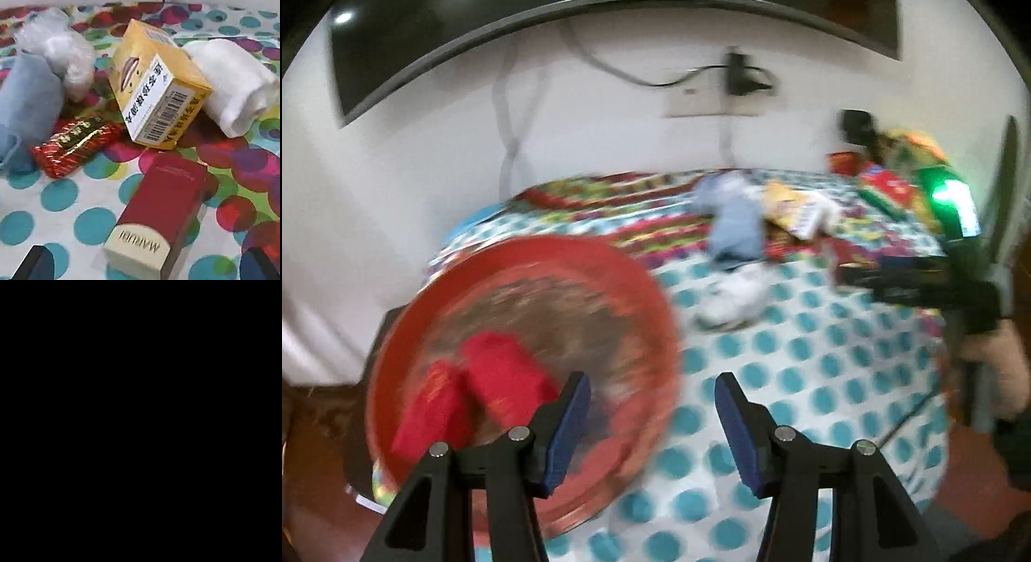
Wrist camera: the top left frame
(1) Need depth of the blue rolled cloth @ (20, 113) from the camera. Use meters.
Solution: around 0.194 meters
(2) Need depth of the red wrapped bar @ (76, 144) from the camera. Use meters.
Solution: around 0.195 meters
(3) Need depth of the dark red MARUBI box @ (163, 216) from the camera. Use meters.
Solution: around 0.144 meters
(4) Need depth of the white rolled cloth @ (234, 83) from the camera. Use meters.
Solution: around 0.184 meters
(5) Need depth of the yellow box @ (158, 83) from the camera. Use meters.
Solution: around 0.176 meters
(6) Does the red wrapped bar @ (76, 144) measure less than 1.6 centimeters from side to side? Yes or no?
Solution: no
